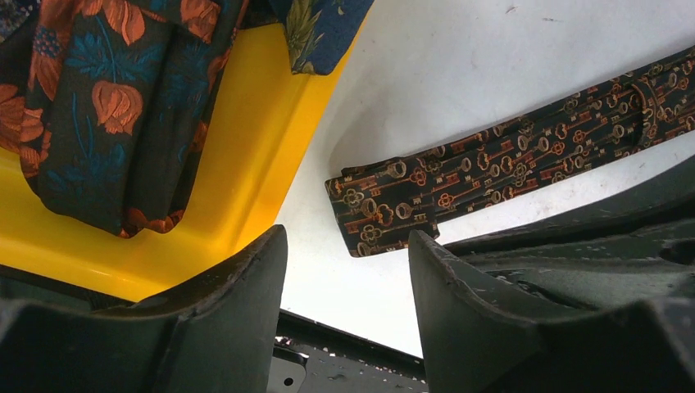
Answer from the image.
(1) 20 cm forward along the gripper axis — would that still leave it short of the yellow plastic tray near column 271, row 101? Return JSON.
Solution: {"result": false}
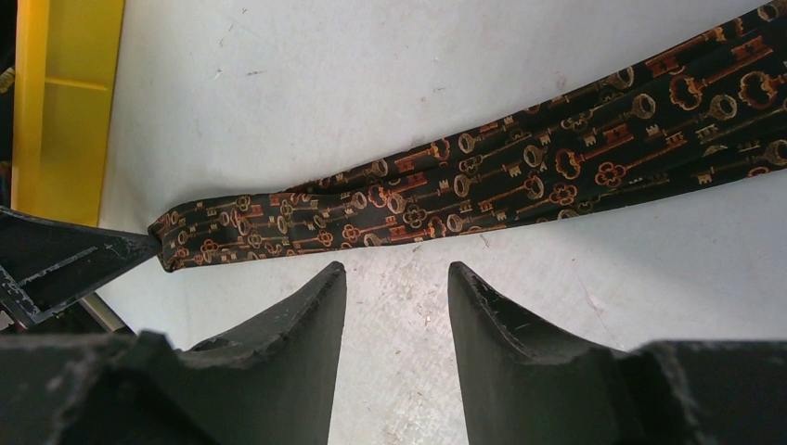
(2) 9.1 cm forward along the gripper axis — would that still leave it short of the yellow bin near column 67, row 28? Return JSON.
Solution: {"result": true}
